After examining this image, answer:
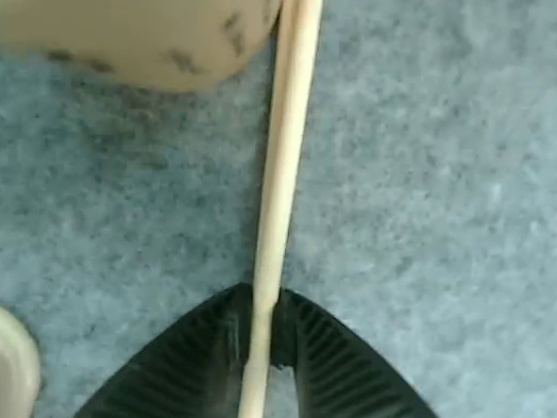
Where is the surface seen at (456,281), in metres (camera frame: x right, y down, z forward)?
(0.045, 0.018, 0.119)

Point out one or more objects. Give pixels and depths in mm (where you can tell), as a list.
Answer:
- loose paper cup [102, 22]
- loose chopstick [284, 150]: 113 mm

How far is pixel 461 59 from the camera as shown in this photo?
114mm

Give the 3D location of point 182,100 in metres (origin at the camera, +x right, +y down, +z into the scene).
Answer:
(-0.023, -0.026, 0.117)

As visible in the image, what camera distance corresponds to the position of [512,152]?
0.115 m

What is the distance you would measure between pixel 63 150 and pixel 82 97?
14 mm

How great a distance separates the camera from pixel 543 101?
0.114 meters

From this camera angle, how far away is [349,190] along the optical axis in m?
0.118

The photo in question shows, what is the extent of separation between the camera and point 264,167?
0.118 m

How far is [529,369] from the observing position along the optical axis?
120 mm

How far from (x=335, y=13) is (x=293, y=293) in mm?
68

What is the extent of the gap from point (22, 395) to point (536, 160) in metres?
0.141

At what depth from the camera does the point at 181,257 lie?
0.398 ft

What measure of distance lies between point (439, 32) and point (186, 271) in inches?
3.34

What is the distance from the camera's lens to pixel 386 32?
4.49 inches
